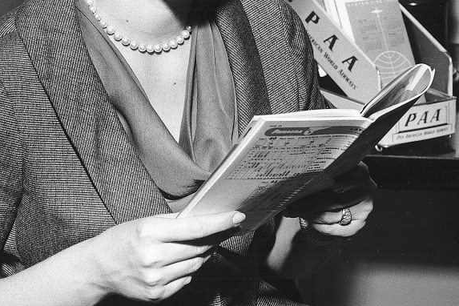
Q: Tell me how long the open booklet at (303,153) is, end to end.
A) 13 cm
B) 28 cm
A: B
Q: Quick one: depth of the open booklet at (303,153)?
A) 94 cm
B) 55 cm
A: A
